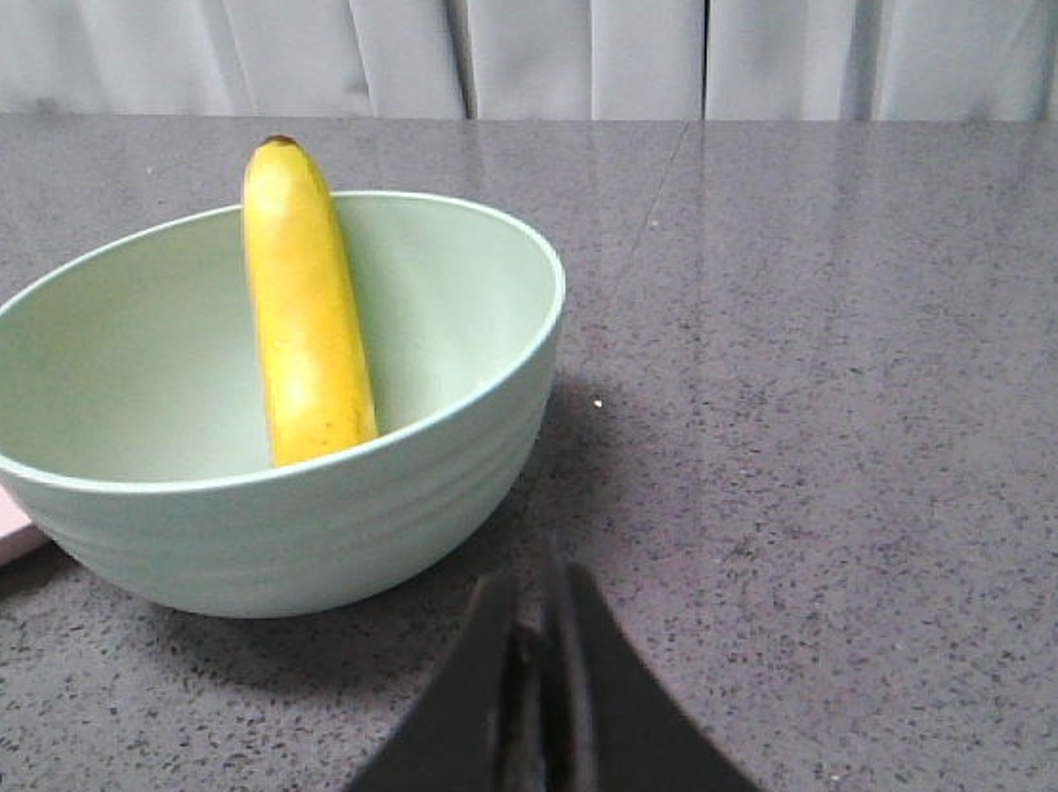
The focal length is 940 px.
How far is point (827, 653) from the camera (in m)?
0.294
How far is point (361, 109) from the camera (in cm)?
81.5
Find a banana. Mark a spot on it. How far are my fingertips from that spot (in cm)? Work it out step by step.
Where the fingertips would meet: at (543, 644), depth ≈ 11.7 cm
Banana: at (306, 317), depth ≈ 35.1 cm
Forward = object depth − fingertip depth = 35.1 − 11.7 = 23.4 cm
Right of the fingertips ≈ -8.2 cm
Down from the fingertips ≈ -5.8 cm
Total distance = √(forward² + right² + down²) = √(23.4² + (-8.2)² + (-5.8)²) = 25.5 cm
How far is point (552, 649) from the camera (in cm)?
9.3
